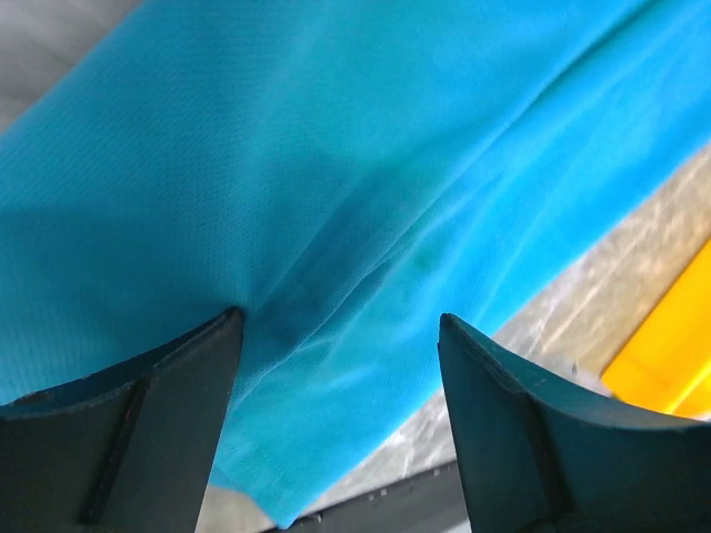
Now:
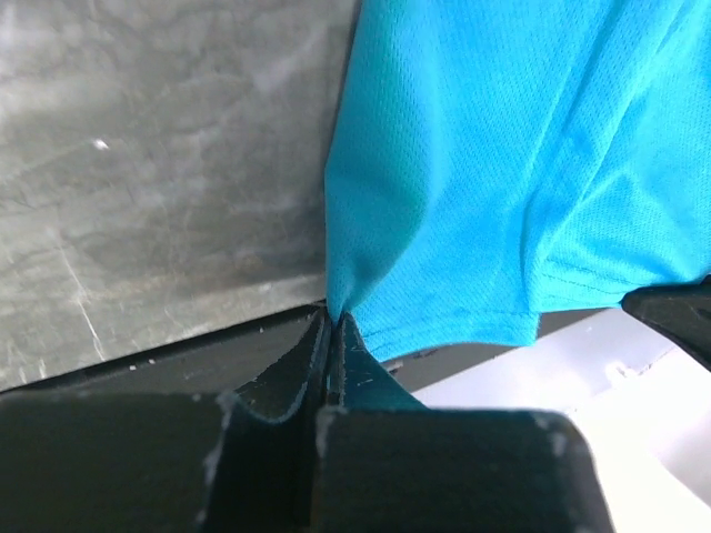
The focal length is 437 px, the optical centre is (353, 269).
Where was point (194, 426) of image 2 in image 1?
on the gripper
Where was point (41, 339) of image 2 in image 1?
out of view
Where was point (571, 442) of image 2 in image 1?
on the gripper
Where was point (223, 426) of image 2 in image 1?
on the gripper
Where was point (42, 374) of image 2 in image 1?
out of view
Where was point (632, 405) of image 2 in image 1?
out of view
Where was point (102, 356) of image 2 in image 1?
out of view
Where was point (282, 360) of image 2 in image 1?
on the gripper
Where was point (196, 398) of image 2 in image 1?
on the gripper
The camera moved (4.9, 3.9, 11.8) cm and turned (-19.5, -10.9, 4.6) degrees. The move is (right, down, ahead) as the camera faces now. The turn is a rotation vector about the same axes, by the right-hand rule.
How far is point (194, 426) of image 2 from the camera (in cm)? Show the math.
In image 1: it moves with the camera, so can't triangulate
Depth by eye: about 3.2 cm
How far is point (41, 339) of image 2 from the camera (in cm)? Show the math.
In image 1: out of view, so can't triangulate
Depth by eye: about 12.8 cm
